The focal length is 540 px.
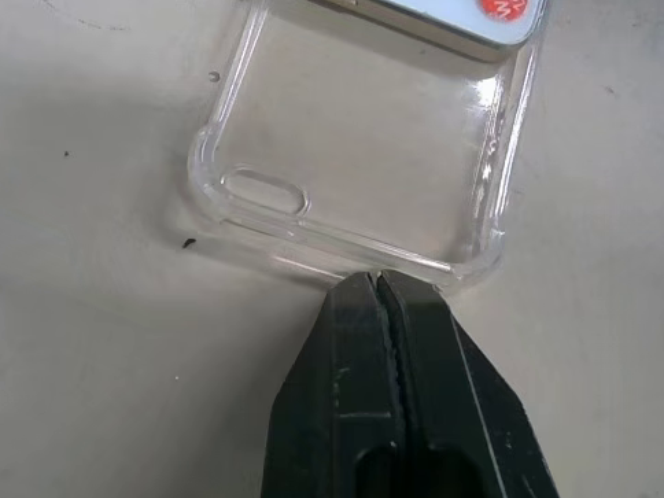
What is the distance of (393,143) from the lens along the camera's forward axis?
0.110m

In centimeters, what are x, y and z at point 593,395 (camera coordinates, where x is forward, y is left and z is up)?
(10.4, -5.1, -2.9)

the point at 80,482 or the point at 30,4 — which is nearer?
the point at 80,482

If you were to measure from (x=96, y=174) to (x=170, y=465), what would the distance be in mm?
54

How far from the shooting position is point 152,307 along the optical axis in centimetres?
9.5

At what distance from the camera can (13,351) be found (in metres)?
0.089

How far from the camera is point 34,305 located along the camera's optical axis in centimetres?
9.2

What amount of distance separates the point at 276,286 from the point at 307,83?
0.041 metres

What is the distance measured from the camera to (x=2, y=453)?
0.085 meters

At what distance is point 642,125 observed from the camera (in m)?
0.122

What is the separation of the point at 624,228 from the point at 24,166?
0.120 meters

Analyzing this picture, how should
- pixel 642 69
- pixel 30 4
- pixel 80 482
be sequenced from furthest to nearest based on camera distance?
pixel 642 69, pixel 30 4, pixel 80 482

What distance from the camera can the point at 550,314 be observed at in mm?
107

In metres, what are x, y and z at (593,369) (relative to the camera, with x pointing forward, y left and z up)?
(0.106, -0.052, -0.024)

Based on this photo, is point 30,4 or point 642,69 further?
point 642,69

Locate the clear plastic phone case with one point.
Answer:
[356, 148]

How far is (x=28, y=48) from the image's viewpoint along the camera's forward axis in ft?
0.340

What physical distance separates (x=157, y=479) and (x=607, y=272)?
0.095 m
